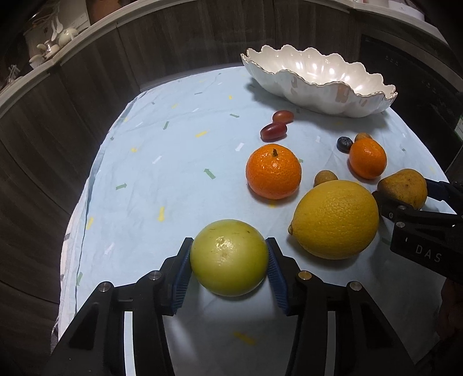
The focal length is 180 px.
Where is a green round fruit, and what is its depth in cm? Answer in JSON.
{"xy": [229, 255], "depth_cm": 8.4}
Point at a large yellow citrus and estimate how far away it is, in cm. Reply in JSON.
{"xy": [335, 222], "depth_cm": 8.4}
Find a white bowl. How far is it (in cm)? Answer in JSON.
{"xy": [322, 88], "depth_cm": 15.6}
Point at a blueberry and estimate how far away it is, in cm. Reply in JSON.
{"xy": [344, 143], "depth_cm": 17.0}
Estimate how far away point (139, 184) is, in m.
0.174
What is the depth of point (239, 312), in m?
0.100
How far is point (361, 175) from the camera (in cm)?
14.5
